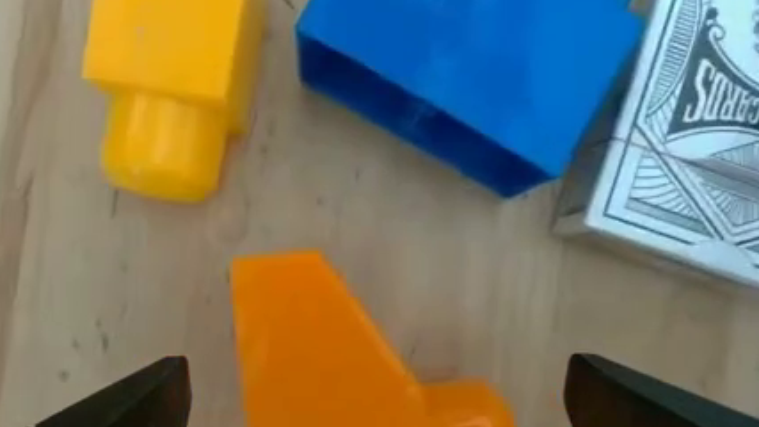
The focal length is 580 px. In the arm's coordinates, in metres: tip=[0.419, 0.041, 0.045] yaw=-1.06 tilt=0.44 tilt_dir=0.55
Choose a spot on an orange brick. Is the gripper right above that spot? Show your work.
Orange brick: at (327, 399)
Where the gripper would land: (376, 376)
Error right in the image ≈ -0.009 m
Error up in the image ≈ -0.004 m
Image right, in the arm's axes = (cos(yaw), sin(yaw)) = (cos(-1.06), sin(-1.06)) = (0.489, -0.872)
Image up, in the arm's axes = (-sin(yaw), cos(yaw)) = (0.872, 0.489)
Move = error right × image right + error up × image up = -0.009 × (0.489, -0.872) + (-0.004) × (0.872, 0.489) = (-0.008, 0.006) m
Target = tip + move = (0.419, 0.041) + (-0.008, 0.006) = (0.411, 0.047) m
Length of the move = √((-0.008)² + 0.006²) = 0.010 m
Lined up (within 0.02 m)? 0.010 < 0.02, so yes
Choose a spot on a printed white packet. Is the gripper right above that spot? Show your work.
Printed white packet: at (754, 107)
Where the gripper would land: (376, 376)
Error right in the image ≈ 0.087 m
Error up in the image ≈ 0.060 m
Image right, in the arm's axes = (cos(yaw), sin(yaw)) = (cos(-1.06), sin(-1.06)) = (0.489, -0.872)
Image up, in the arm's axes = (-sin(yaw), cos(yaw)) = (0.872, 0.489)
Move = error right × image right + error up × image up = 0.087 × (0.489, -0.872) + 0.060 × (0.872, 0.489) = (0.095, -0.047) m
Target = tip + move = (0.419, 0.041) + (0.095, -0.047) = (0.514, -0.006) m
Length of the move = √(0.095² + (-0.047)²) = 0.106 m
Lined up (within 0.02 m)? 0.106 ≥ 0.02, so no
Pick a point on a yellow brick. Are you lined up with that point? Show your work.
Yellow brick: at (176, 63)
Where the gripper would land: (376, 376)
Error right in the image ≈ -0.041 m
Error up in the image ≈ 0.063 m
Image right, in the arm's axes = (cos(yaw), sin(yaw)) = (cos(-1.06), sin(-1.06)) = (0.489, -0.872)
Image up, in the arm's axes = (-sin(yaw), cos(yaw)) = (0.872, 0.489)
Move = error right × image right + error up × image up = -0.041 × (0.489, -0.872) + 0.063 × (0.872, 0.489) = (0.035, 0.067) m
Target = tip + move = (0.419, 0.041) + (0.035, 0.067) = (0.454, 0.108) m
Length of the move = √(0.035² + 0.067²) = 0.076 m
Lined up (within 0.02 m)? 0.076 ≥ 0.02, so no
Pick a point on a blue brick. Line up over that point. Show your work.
Blue brick: at (471, 45)
Where the gripper would land: (376, 376)
Error right in the image ≈ 0.019 m
Error up in the image ≈ 0.067 m
Image right, in the arm's axes = (cos(yaw), sin(yaw)) = (cos(-1.06), sin(-1.06)) = (0.489, -0.872)
Image up, in the arm's axes = (-sin(yaw), cos(yaw)) = (0.872, 0.489)
Move = error right × image right + error up × image up = 0.019 × (0.489, -0.872) + 0.067 × (0.872, 0.489) = (0.068, 0.016) m
Target = tip + move = (0.419, 0.041) + (0.068, 0.016) = (0.487, 0.057) m
Length of the move = √(0.068² + 0.016²) = 0.070 m
Already lined up (within 0.02 m)? 0.070 ≥ 0.02, so no
